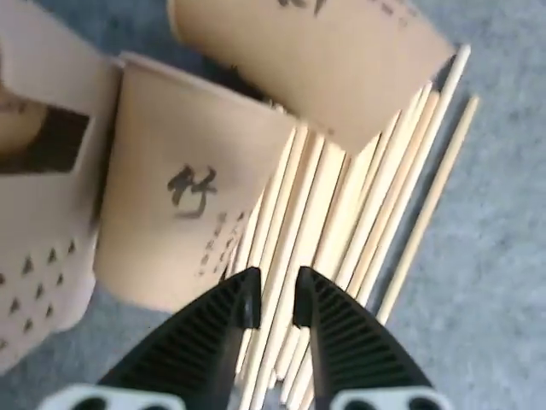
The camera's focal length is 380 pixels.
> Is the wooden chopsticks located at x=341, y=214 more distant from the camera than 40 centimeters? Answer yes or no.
no
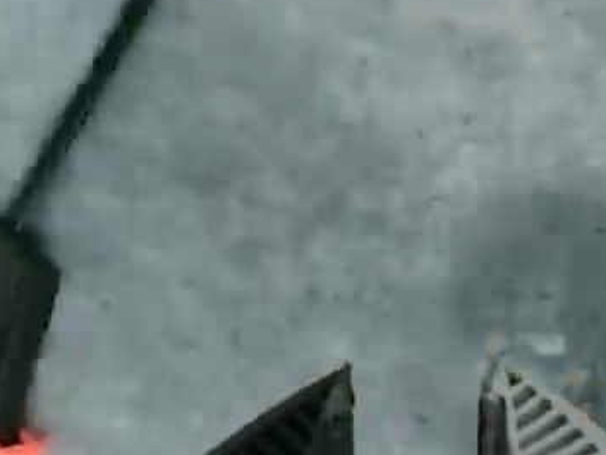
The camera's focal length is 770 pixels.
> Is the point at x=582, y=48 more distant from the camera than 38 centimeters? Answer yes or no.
no
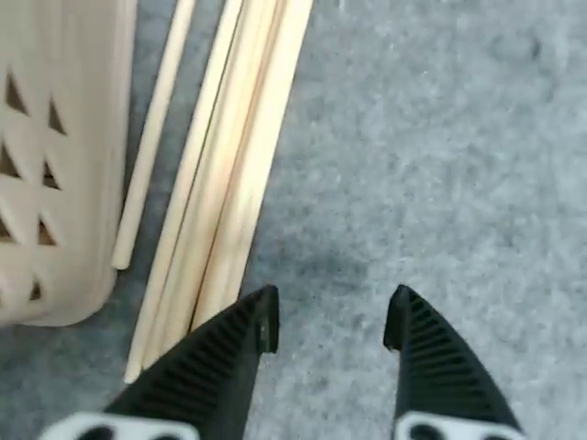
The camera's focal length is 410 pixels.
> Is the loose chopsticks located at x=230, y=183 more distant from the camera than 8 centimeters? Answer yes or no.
yes
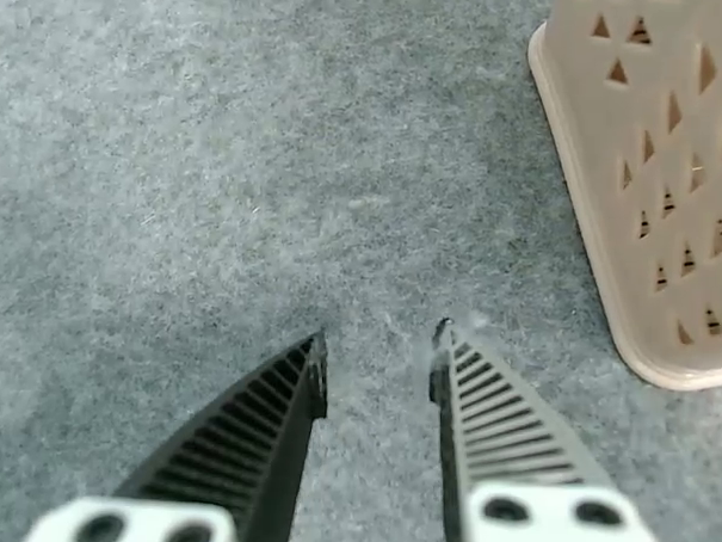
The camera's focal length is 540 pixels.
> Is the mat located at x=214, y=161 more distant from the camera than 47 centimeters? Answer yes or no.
no
